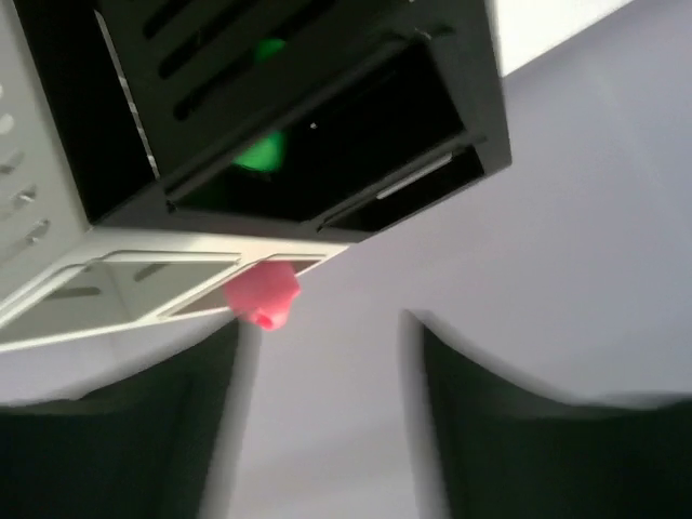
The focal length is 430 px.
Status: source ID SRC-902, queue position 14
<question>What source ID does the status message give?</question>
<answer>SRC-902</answer>
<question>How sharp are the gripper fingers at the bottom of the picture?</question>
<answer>The gripper fingers are badly blurred and out of focus.</answer>
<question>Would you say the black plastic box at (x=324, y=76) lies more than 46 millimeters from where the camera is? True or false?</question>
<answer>True</answer>
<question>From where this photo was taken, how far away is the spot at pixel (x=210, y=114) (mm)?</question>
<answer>100</answer>
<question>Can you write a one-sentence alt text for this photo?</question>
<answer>Black and white slotted containers seen at a tilt, with something green in the black one and a pink object poking out of a white one.</answer>
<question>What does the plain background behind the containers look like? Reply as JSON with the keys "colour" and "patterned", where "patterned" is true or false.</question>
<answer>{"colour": "pale greyish lavender", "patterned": false}</answer>
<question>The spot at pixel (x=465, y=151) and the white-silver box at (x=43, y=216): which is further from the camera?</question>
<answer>spot at pixel (x=465, y=151)</answer>
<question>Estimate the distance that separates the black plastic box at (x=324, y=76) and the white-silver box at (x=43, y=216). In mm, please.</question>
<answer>96</answer>
